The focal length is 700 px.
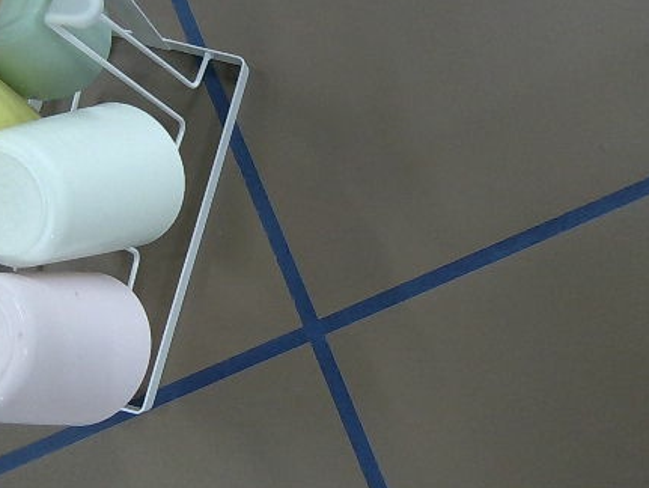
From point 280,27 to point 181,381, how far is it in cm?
23.3

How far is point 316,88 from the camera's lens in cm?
44.5

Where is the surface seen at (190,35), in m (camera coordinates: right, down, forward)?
(-0.088, -0.137, 0.459)

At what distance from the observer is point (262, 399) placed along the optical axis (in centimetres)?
42.5

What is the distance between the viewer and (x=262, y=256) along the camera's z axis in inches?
17.15

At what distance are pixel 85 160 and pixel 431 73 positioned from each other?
0.754 ft

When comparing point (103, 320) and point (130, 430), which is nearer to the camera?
point (103, 320)

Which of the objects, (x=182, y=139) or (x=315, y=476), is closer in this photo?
(x=315, y=476)

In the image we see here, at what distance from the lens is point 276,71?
44.9 centimetres

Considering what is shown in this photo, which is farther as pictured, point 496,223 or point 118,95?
point 118,95

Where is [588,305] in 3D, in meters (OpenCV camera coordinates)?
(0.155, 0.036, 0.411)

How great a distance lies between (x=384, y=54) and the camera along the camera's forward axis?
44.3 cm

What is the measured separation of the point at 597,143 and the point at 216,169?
0.236 m

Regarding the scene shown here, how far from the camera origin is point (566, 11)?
0.433 m

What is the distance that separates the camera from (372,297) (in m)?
0.425

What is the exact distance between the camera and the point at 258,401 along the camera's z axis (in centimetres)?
42.5

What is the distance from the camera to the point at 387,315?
0.423 m

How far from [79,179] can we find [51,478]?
0.226m

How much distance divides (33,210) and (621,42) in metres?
0.351

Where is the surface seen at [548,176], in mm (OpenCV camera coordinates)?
(137, -41, 422)

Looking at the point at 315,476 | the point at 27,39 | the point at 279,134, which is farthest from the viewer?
the point at 279,134

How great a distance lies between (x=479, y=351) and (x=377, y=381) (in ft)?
0.207

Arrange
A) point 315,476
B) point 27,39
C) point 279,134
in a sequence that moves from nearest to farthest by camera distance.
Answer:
point 27,39, point 315,476, point 279,134
